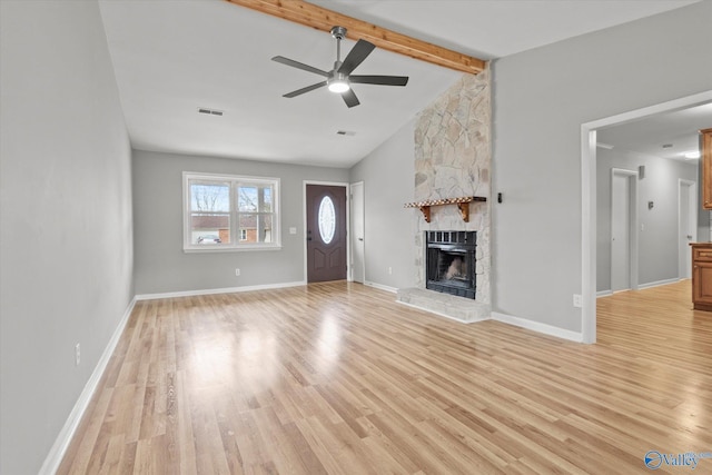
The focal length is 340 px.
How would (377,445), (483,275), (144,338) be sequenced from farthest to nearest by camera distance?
(483,275) > (144,338) > (377,445)

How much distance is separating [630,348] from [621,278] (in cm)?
363

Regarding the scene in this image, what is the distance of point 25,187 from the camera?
1.44 meters

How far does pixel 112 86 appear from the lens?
12.2 ft

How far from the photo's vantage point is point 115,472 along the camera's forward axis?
5.45 ft

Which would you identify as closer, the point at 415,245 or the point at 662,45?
the point at 662,45

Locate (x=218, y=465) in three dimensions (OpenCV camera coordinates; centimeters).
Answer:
(-70, 116, 170)

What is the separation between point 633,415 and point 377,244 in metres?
5.09

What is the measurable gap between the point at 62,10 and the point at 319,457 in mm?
2901

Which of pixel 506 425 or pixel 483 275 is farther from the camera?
pixel 483 275

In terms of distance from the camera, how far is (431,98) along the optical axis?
5262 mm

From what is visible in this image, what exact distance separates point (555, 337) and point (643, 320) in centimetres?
154

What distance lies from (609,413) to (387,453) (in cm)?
149

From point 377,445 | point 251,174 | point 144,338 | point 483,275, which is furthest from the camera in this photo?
point 251,174

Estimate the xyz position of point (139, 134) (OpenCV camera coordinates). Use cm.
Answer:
(-343, -164, 532)

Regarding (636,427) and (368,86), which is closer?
(636,427)

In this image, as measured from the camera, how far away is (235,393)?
247 cm

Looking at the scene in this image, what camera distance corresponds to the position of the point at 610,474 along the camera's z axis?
5.30 ft

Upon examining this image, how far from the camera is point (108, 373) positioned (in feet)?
9.38

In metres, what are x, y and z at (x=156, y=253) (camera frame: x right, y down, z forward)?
(-3.59, 0.28, 6.03)

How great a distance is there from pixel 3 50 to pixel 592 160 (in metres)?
4.39

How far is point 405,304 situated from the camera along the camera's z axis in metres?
5.34

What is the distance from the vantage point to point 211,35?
337 cm
